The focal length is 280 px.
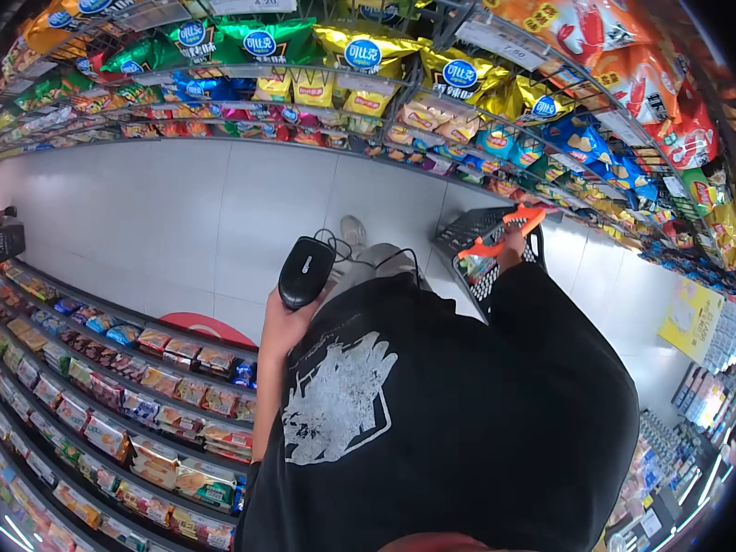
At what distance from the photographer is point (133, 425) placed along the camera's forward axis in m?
0.853

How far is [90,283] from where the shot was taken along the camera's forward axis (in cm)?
111.6

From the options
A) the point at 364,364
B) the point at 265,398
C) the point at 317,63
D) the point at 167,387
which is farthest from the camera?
the point at 167,387

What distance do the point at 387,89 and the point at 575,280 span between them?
6.168ft

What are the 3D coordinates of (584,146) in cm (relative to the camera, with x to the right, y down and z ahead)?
(43.1, -24.8, 38.6)

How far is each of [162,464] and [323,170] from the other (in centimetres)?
156.5

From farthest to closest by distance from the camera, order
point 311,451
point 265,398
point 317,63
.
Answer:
point 317,63 > point 265,398 > point 311,451

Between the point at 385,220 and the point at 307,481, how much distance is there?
1.333m

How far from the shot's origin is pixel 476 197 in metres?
1.335

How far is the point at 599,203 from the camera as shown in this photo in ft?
2.446

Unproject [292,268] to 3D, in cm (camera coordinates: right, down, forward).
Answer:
(-10.6, -1.1, 38.7)

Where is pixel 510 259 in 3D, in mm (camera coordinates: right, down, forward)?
(358, -40, 645)

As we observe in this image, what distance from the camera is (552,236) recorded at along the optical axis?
1.593 meters

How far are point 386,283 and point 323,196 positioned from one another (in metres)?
0.990

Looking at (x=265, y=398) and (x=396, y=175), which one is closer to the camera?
(x=265, y=398)

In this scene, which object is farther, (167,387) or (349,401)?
(167,387)

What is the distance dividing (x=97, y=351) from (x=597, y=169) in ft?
7.153

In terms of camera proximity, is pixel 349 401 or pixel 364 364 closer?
pixel 349 401

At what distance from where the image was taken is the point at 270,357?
402 millimetres

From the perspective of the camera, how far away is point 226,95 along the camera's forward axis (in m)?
0.587

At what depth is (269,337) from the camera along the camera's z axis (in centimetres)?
40.5

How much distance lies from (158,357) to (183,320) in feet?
1.045

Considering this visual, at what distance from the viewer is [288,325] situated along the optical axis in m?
0.402
